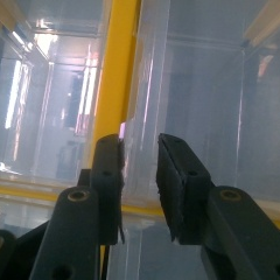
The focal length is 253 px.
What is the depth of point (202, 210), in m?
0.072
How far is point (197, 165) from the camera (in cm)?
7.5
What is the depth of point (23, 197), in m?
0.097
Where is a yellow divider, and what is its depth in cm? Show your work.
Position in the image: (112, 88)
Edge pixels: (101, 76), (129, 80)
Apparent span = √((129 - 101)² + (80 - 76)²) = 28 px
Physical span ≈ 1.1 cm
Distance = focal length · physical span / apparent span = 253 · 1.1 / 28 = 9.9 cm
